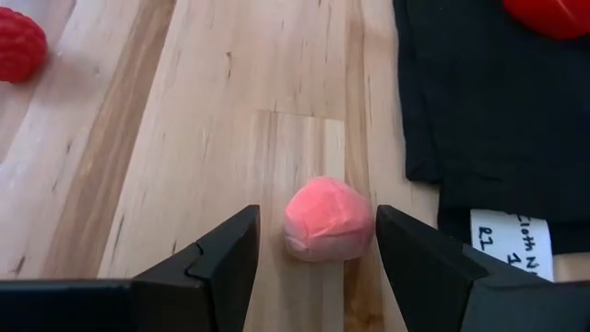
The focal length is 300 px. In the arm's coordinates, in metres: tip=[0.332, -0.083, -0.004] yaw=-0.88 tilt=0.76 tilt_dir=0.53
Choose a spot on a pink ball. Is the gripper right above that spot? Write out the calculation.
Pink ball: at (330, 221)
Going straight down, the gripper lands at: (324, 220)
Gap right in the image ≈ -0.002 m
Gap up in the image ≈ -0.004 m
Image right, in the arm's axes = (cos(yaw), sin(yaw)) = (cos(-0.88), sin(-0.88)) = (0.637, -0.771)
Image up, in the arm's axes = (-sin(yaw), cos(yaw)) = (0.771, 0.637)
Move = gap right × image right + gap up × image up = -0.002 × (0.637, -0.771) + (-0.004) × (0.771, 0.637) = (-0.004, -0.001) m
Target = tip + move = (0.332, -0.083) + (-0.004, -0.001) = (0.328, -0.084) m
Length of the move = √((-0.004)² + (-0.001)²) = 0.004 m
Lined up (within 0.02 m)? 0.004 < 0.02, so yes
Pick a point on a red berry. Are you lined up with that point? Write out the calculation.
Red berry: at (23, 41)
Going straight down, the gripper lands at: (324, 220)
Gap right in the image ≈ -0.118 m
Gap up in the image ≈ 0.065 m
Image right, in the arm's axes = (cos(yaw), sin(yaw)) = (cos(-0.88), sin(-0.88)) = (0.637, -0.771)
Image up, in the arm's axes = (-sin(yaw), cos(yaw)) = (0.771, 0.637)
Move = gap right × image right + gap up × image up = -0.118 × (0.637, -0.771) + 0.065 × (0.771, 0.637) = (-0.025, 0.132) m
Target = tip + move = (0.332, -0.083) + (-0.025, 0.132) = (0.307, 0.049) m
Length of the move = √((-0.025)² + 0.132²) = 0.134 m
Lined up (within 0.02 m)? 0.134 ≥ 0.02, so no
